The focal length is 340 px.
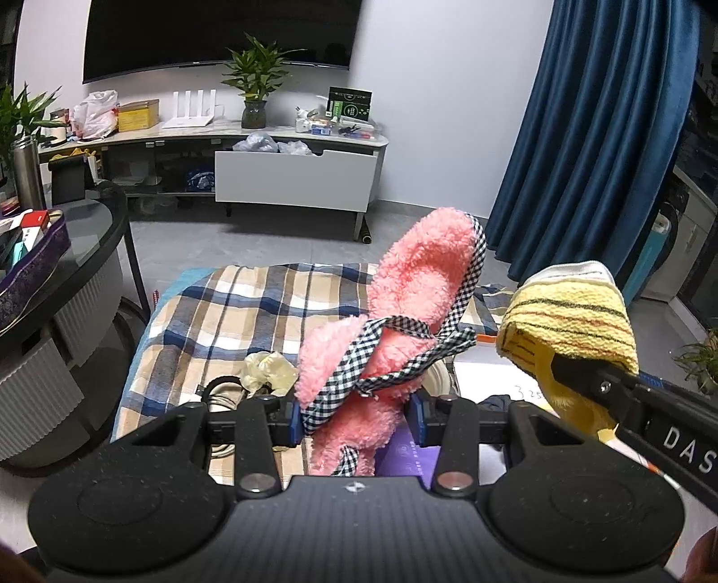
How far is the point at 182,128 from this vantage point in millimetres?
1132

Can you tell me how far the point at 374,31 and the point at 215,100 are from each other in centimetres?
79.7

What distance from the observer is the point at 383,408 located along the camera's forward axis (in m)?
0.119

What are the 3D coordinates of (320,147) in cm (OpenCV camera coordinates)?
(-14.3, -59.7, 115.6)

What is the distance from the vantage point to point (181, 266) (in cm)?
112.4

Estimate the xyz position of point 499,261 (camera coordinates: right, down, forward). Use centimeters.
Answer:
(70.9, -22.2, 156.7)

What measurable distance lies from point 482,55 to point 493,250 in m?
1.027

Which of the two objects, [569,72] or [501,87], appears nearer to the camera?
[569,72]

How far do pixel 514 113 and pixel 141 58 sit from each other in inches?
73.81

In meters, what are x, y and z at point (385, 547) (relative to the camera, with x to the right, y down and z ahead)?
(0.004, 0.039, 0.043)

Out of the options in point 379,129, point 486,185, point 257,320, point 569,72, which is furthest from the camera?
point 486,185

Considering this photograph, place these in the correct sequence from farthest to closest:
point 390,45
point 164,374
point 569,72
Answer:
1. point 390,45
2. point 569,72
3. point 164,374

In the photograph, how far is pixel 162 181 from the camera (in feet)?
4.032

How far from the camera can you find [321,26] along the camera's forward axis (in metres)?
1.057

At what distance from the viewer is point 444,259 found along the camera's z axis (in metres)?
0.153

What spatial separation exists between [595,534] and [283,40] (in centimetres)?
161.5

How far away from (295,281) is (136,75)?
1598 mm

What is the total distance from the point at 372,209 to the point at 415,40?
0.931m

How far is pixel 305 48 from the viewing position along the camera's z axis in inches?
43.99

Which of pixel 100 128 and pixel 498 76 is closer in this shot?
pixel 100 128

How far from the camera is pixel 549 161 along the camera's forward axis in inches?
47.69

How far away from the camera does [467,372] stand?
409 millimetres
